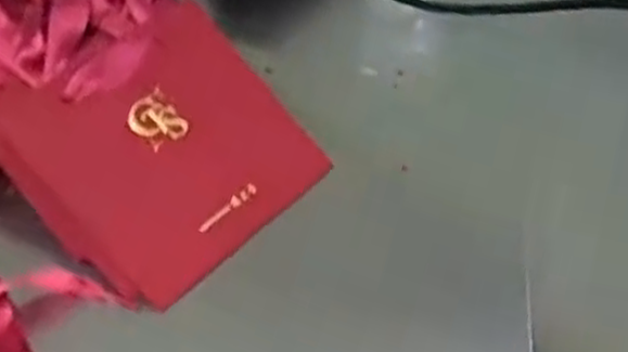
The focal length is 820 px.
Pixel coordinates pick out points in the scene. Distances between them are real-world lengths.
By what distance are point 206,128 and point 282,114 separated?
50 millimetres

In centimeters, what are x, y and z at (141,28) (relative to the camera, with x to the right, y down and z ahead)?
(-10.3, -9.0, 51.5)

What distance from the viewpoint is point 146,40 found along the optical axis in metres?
0.513

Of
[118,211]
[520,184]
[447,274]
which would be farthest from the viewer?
[447,274]

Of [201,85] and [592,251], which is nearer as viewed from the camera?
[201,85]

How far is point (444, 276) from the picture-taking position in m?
0.740

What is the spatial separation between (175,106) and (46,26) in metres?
0.083

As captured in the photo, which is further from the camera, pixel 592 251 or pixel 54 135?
pixel 592 251

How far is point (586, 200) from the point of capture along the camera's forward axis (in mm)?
632

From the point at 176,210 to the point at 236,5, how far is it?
10.50 inches

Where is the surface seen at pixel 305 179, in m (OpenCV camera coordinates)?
(-0.004, 0.002, 0.514)

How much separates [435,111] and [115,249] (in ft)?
0.884

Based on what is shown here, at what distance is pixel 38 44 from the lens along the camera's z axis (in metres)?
0.484

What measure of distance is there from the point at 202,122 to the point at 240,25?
221 mm

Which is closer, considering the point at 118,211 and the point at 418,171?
the point at 118,211

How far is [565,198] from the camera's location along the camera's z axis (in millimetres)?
637

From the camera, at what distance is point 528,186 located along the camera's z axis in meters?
0.645

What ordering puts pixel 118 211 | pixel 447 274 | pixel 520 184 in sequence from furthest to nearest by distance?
pixel 447 274
pixel 520 184
pixel 118 211

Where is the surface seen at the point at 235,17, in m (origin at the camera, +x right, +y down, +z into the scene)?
(-0.064, -0.133, 0.701)

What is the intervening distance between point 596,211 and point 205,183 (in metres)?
0.321

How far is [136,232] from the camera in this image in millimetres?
474

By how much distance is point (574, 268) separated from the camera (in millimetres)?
678

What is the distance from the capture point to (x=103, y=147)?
0.483 metres
